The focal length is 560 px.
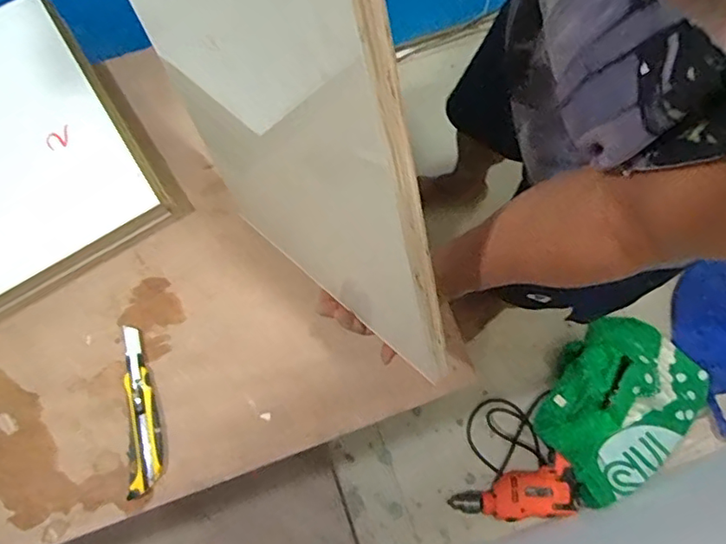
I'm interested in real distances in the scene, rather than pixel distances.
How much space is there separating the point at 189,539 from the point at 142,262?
65.9 cm

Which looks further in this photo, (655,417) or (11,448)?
(655,417)

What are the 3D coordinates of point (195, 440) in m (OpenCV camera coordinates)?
(-0.204, 0.205, 0.682)

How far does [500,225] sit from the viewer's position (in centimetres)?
46.5

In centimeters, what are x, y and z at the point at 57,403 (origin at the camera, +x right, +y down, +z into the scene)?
(-38.5, 16.5, 70.8)

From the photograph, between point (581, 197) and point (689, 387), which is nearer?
point (581, 197)

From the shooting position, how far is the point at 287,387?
2.306 feet

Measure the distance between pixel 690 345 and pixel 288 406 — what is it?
3.136ft

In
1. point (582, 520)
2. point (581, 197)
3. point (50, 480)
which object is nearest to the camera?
point (581, 197)

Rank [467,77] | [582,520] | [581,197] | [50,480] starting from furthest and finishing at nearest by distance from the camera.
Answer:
[582,520], [467,77], [50,480], [581,197]

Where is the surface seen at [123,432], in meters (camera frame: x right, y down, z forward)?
(-0.297, 0.199, 0.696)

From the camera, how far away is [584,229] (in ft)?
1.288

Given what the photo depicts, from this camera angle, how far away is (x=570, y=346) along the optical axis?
1.198 m

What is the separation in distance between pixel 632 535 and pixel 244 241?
30.92 inches

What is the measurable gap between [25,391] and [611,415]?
1.023 m

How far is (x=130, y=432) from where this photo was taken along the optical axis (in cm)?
67.5

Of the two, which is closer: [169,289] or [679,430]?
[169,289]

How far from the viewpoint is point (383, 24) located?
0.913 ft

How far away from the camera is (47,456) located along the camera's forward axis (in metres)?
0.703

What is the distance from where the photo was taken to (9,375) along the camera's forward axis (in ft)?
2.359

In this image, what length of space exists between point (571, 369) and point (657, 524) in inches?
13.17

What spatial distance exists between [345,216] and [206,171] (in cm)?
20.6

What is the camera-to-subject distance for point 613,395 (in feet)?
3.724
